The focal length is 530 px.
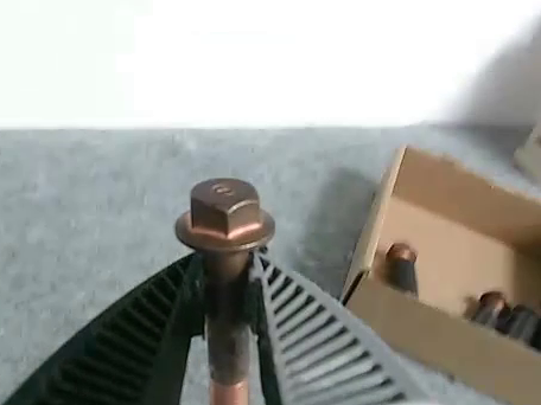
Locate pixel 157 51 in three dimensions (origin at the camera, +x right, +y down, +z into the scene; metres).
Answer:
(-0.086, -0.115, 0.400)

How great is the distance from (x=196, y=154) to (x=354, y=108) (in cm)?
17.1

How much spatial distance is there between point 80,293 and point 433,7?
369 mm

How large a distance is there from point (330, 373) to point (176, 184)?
12.77 inches

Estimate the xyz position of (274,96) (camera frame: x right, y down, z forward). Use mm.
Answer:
(4, -94, 472)

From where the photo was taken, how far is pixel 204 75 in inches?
16.92

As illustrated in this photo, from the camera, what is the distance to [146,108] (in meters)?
0.431

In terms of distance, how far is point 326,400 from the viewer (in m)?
0.085

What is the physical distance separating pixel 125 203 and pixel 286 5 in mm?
197

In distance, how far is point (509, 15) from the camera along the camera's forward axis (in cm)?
50.3

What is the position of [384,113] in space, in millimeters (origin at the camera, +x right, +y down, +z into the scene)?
(112, -88, 536)

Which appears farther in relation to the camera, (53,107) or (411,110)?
(411,110)

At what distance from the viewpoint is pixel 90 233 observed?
1.131 ft

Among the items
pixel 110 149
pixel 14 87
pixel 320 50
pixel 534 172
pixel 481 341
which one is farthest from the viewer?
pixel 534 172

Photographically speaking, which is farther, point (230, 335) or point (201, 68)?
point (201, 68)

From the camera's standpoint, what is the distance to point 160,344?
0.100 meters

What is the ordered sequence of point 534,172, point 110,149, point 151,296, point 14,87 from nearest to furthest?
1. point 151,296
2. point 14,87
3. point 110,149
4. point 534,172

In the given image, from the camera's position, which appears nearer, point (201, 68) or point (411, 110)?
point (201, 68)

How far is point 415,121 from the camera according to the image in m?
0.560

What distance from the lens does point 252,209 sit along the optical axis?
11.6 cm

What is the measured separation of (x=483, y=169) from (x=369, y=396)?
1.637ft

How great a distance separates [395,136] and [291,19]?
17.9 centimetres

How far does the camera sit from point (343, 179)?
0.468 metres
